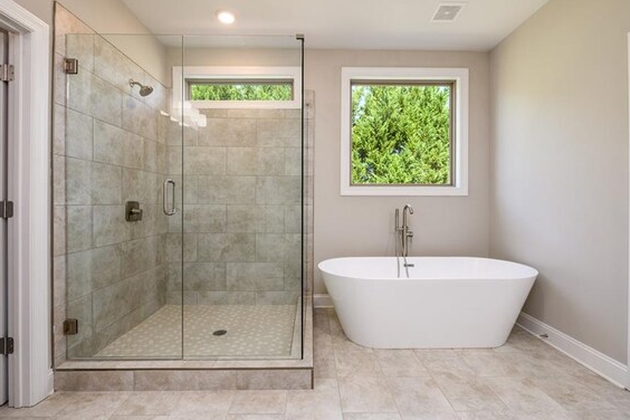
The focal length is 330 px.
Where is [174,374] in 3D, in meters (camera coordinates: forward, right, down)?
(1.96, -0.81, 0.95)

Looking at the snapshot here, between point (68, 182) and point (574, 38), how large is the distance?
3437 millimetres

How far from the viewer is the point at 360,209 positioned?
11.1 ft

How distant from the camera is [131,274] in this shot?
2.55 m

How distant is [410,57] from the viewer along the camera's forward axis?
3.32 meters

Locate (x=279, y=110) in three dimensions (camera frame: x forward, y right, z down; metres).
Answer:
(2.78, -0.29, -0.84)

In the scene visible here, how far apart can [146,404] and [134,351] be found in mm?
462

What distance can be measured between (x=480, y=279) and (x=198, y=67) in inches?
103

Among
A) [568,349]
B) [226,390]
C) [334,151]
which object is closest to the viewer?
[226,390]

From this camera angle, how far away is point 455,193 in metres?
3.38

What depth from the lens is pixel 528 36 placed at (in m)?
2.72

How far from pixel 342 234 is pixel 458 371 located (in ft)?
5.22

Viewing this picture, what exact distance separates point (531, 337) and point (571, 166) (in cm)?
137

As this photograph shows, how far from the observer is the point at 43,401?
6.10 feet

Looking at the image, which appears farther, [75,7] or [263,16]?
[263,16]

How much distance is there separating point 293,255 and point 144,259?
45.5 inches

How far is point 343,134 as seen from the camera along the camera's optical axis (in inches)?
131

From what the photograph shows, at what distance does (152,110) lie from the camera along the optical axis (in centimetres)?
256

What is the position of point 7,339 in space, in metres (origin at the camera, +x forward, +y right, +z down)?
(1.81, -1.65, 0.69)

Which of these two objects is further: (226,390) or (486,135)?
(486,135)

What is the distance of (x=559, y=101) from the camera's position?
243 centimetres

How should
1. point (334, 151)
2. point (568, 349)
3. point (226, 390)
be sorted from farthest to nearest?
1. point (334, 151)
2. point (568, 349)
3. point (226, 390)

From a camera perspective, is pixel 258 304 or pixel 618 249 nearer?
pixel 618 249
